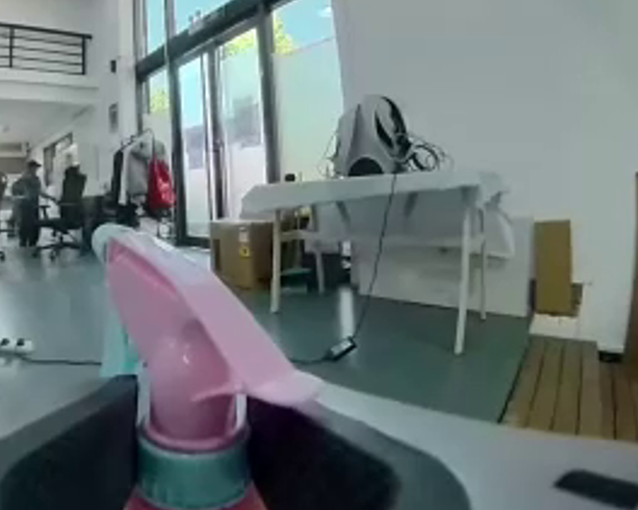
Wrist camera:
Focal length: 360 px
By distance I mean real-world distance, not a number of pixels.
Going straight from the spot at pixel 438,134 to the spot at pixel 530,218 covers 0.74 meters.
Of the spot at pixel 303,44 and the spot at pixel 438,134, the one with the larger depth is the spot at pixel 303,44.
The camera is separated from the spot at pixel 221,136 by 3.81 meters.
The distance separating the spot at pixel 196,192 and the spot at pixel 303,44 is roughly 2.12 meters.
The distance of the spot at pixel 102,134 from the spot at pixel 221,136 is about 2.41 meters.
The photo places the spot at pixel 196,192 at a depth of 4.15 meters.
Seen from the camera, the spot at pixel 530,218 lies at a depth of 1.95 meters.
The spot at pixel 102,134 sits 4.66 meters from the camera.
